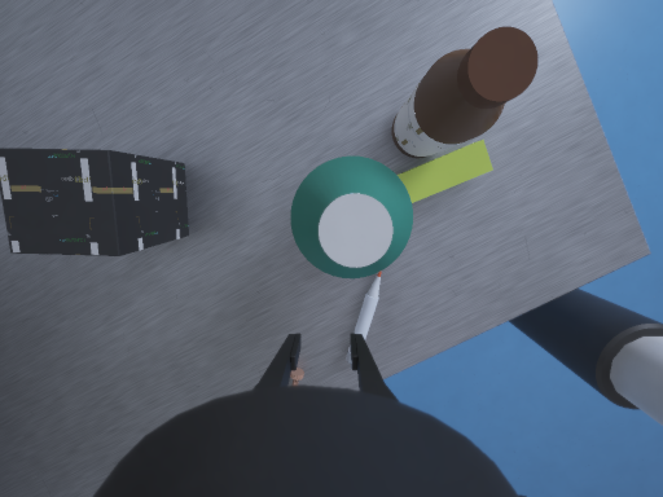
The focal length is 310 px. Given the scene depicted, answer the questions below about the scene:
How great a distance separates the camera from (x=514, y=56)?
5.36 inches

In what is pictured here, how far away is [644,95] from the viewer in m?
0.883

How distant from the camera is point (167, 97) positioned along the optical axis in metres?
0.286

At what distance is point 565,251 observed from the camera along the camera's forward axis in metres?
0.300

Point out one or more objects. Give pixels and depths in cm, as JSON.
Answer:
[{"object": "marker", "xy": [367, 311], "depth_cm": 30.4}, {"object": "block", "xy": [447, 171], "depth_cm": 26.9}, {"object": "bolt", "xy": [297, 375], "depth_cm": 31.7}, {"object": "box", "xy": [91, 201], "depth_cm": 20.5}, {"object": "bottle", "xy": [351, 216], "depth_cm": 12.6}]

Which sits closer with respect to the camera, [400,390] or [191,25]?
[191,25]

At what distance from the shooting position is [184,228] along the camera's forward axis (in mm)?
298

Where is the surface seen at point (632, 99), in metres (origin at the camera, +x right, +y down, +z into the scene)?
(0.847, -0.421, 0.886)

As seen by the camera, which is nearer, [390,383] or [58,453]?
[58,453]

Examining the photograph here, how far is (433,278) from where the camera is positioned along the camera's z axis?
0.309 metres

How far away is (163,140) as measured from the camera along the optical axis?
0.962ft

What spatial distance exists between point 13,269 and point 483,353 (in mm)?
1142

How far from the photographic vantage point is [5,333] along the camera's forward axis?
334mm

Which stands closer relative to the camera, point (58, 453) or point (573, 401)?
point (58, 453)

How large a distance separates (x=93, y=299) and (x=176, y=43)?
0.262 metres

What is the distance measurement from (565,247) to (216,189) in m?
0.336

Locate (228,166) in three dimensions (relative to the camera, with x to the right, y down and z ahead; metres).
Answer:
(-0.097, -0.077, 0.295)

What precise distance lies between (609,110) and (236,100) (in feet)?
3.595
